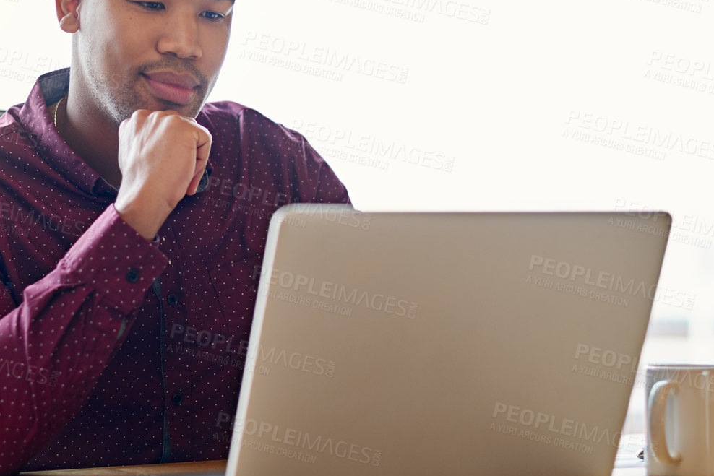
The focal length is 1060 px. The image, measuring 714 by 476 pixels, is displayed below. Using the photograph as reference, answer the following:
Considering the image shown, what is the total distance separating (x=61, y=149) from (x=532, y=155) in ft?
5.03

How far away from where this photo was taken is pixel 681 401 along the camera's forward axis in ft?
3.39

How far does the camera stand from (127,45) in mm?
1432

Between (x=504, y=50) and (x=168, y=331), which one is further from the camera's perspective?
(x=504, y=50)

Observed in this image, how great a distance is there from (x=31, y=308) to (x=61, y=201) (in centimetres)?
38

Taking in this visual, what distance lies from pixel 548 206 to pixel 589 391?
192 cm

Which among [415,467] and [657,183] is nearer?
[415,467]

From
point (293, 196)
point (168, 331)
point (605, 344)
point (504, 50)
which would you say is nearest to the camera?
point (605, 344)

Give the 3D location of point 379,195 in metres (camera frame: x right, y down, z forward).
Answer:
(0.05, -0.10, 2.50)

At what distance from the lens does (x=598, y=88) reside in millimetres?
2726

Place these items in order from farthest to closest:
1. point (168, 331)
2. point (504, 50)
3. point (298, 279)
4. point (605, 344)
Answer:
point (504, 50) > point (168, 331) > point (605, 344) > point (298, 279)

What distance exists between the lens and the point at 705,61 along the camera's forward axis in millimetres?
2780

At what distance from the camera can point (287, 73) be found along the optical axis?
242cm

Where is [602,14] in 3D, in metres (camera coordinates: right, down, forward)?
(0.62, -0.57, 2.73)

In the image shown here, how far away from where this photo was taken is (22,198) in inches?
52.7

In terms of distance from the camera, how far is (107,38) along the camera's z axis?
145 centimetres

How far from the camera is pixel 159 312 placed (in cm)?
137

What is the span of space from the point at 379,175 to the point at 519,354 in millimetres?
1652

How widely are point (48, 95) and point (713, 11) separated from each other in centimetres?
189

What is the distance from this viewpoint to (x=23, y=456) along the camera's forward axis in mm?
998

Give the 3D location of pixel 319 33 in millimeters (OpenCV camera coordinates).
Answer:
(-89, -475, 2458)

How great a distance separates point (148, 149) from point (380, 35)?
146cm

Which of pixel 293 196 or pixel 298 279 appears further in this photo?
pixel 293 196
